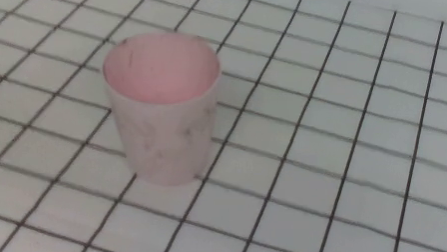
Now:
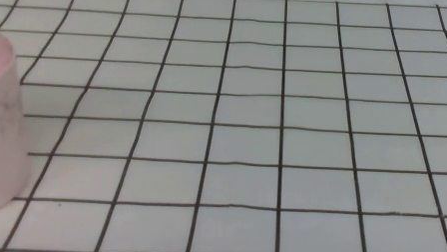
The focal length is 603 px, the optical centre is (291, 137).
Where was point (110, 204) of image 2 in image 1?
[264, 199]
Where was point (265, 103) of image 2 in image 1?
[405, 130]
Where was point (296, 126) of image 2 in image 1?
[428, 159]
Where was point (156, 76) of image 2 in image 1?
[315, 83]
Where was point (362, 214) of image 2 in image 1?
out of view
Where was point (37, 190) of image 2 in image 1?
[211, 173]
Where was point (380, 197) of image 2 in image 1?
out of view
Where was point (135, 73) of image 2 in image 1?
[298, 76]
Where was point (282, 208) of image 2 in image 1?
[402, 237]
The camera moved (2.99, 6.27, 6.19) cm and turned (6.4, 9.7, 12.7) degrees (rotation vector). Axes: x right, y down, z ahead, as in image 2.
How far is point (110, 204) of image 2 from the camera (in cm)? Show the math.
Match in image 1: (264, 199)
Lens distortion: small
Without the rotation = (264, 199) rotated by (-6.4, -9.7, -12.7) degrees = (182, 286)
Disparity in y = 286 − 204 = 82 px
Pixels from centre = 286 − 137 = 149 px
Depth = (focal length × move down − pixels from centre × move ahead) ÷ disparity = (603 × 6.27 − 149 × 6.19) ÷ 82 = (3780.81 − 922.31) ÷ 82 = 2858.5 ÷ 82 = 34.9 cm
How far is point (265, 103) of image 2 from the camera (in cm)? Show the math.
Match in image 1: (405, 130)
Lens distortion: small
Without the rotation = (405, 130) rotated by (-6.4, -9.7, -12.7) degrees = (306, 183)
Disparity in y = 183 − 103 = 80 px
Pixels from centre = 183 − 137 = 46 px
Depth = (focal length × move down − pixels from centre × move ahead) ÷ disparity = (603 × 6.27 − 46 × 6.19) ÷ 80 = (3780.81 − 284.74) ÷ 80 = 3496.07 ÷ 80 = 43.7 cm
